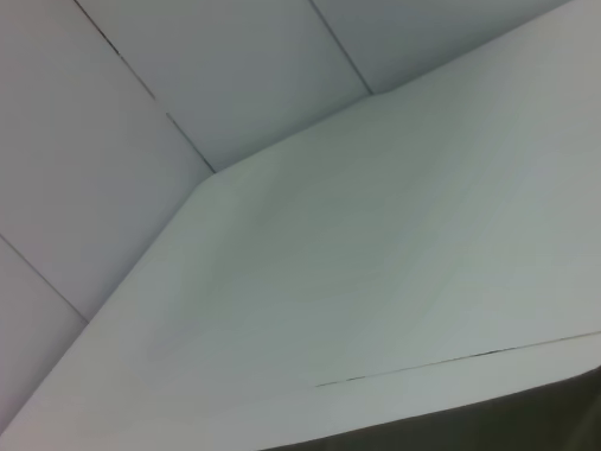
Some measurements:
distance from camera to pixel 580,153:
595 mm
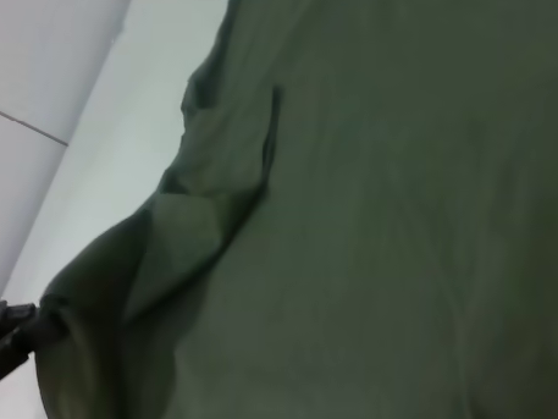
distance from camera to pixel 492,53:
358 mm
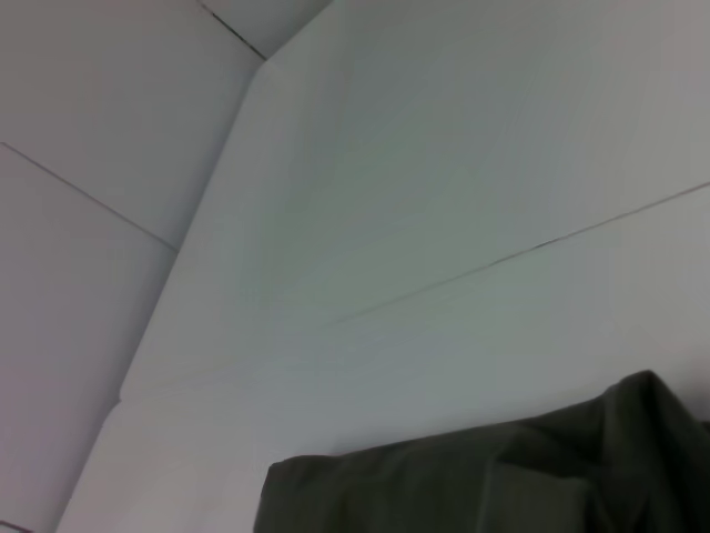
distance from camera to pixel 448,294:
425 mm
